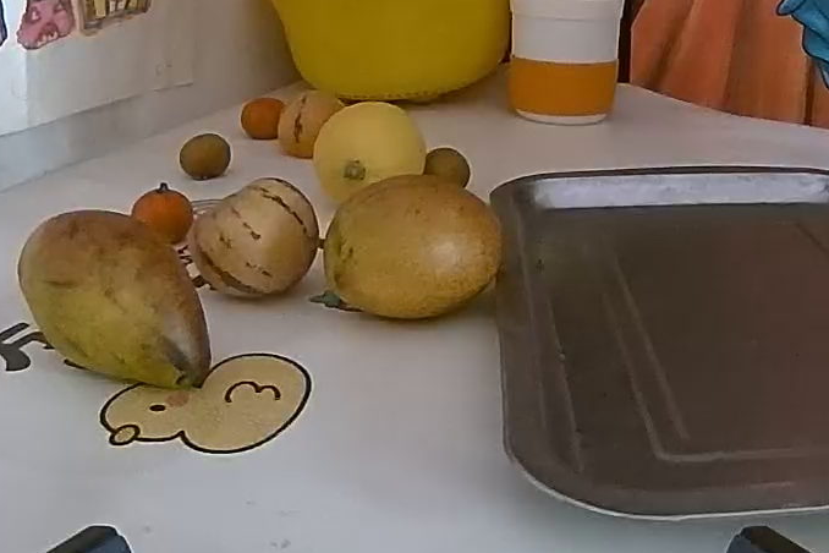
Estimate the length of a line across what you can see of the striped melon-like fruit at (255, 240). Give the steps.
Real span ≈ 4.1 cm
Edges: (227, 197), (288, 289)
Span in the image = sqrt((288 - 227)^2 + (289 - 197)^2) = 110 px
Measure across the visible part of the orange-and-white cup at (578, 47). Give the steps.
Real span ≈ 7.5 cm
Edges: (512, 44), (619, 49)
Span in the image = sqrt((619 - 512)^2 + (49 - 44)^2) = 107 px
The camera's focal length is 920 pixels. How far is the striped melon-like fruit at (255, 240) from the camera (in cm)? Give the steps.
Distance from the camera = focal length * real span / span in the image = 920 * 4.1 / 110 = 34.3 cm
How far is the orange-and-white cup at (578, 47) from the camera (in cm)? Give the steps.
Distance from the camera = focal length * real span / span in the image = 920 * 7.5 / 107 = 64.5 cm
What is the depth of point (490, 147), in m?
0.577
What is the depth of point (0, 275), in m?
0.374
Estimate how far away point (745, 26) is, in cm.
88.6
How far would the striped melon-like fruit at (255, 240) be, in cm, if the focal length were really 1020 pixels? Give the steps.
Distance from the camera = focal length * real span / span in the image = 1020 * 4.1 / 110 = 38.0 cm
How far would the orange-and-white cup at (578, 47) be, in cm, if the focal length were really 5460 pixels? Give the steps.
Distance from the camera = focal length * real span / span in the image = 5460 * 7.5 / 107 = 382.7 cm
